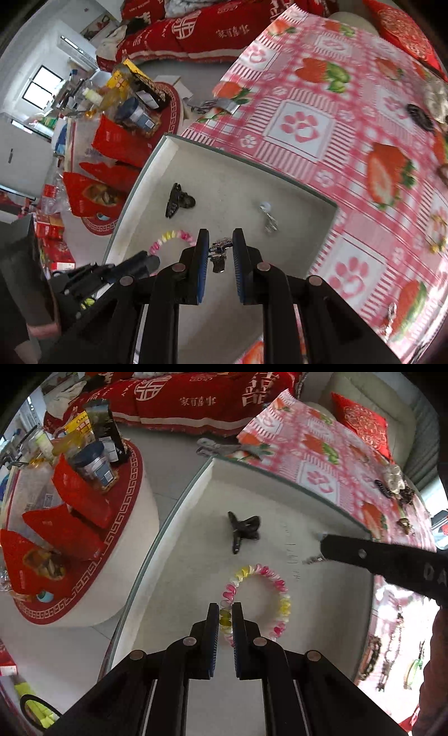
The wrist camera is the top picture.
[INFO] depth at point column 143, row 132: 53.0cm
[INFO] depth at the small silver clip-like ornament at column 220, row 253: 12.3cm
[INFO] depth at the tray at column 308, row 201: 14.1cm
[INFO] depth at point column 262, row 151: 18.8cm
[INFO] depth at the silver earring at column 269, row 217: 16.1cm
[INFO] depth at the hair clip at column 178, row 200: 19.3cm
